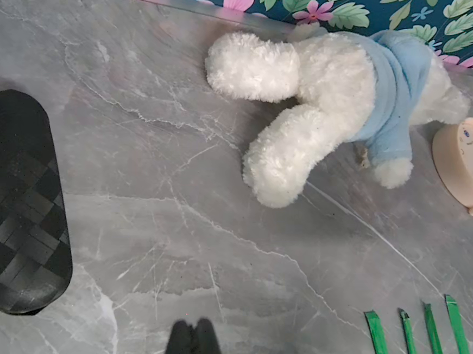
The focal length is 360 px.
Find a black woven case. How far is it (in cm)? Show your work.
Location: (21, 198)
Opposite edges: (2, 90), (34, 314)
Size in pixels = sqrt((34 - 2)**2 + (314 - 90)**2) = 226 px
Physical size ~ 16.5 cm
Depth = focal length * physical size / size in pixels = 360 * 16.5 / 226 = 26.3 cm
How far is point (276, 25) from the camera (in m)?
0.52
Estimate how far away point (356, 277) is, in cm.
40.5
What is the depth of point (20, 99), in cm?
30.8
